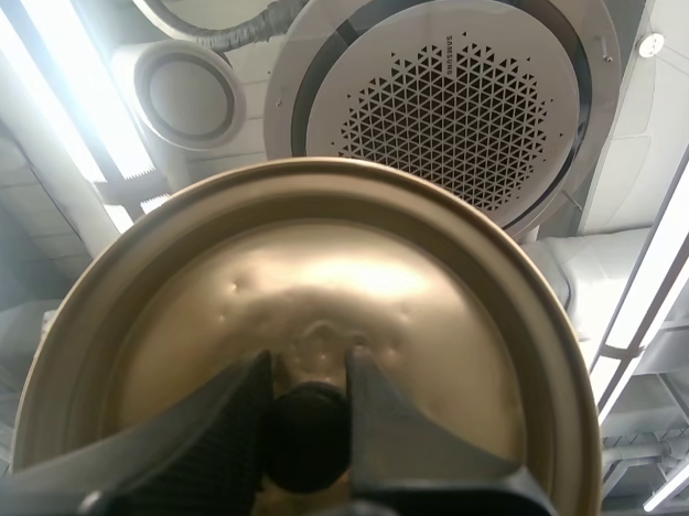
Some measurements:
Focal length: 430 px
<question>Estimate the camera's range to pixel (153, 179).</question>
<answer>138 centimeters</answer>
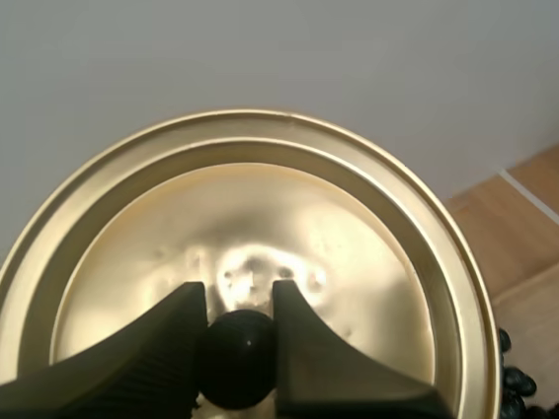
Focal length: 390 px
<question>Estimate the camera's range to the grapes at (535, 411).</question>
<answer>33 centimeters</answer>
